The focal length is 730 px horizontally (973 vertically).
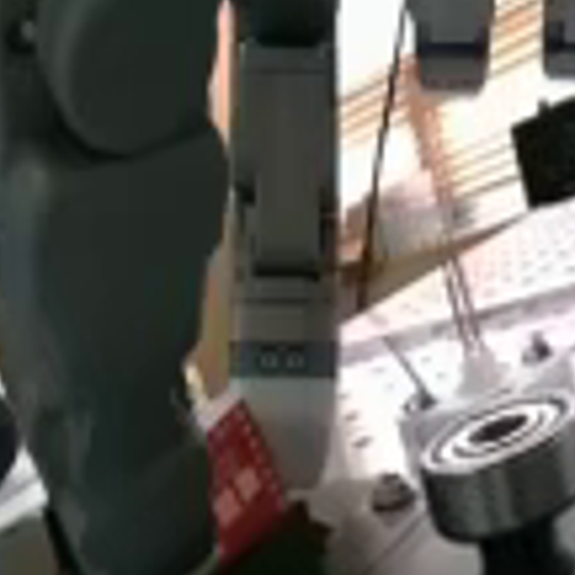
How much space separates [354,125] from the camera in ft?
11.336

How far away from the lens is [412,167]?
3.246 meters

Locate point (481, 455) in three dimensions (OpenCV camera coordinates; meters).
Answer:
(0.026, 0.017, 0.095)

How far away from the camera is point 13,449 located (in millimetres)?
941

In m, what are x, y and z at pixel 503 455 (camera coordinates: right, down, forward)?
(0.028, 0.016, 0.091)

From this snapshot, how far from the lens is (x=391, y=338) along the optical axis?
15.14 inches

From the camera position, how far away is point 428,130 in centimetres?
314.8

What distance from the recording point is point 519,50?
2.815 metres

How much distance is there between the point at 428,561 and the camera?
116mm

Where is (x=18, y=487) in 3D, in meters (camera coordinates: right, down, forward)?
(-0.310, 0.177, 0.898)

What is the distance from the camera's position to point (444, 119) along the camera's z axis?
10.126 feet

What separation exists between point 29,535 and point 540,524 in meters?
0.202

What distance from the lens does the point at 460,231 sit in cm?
306.4
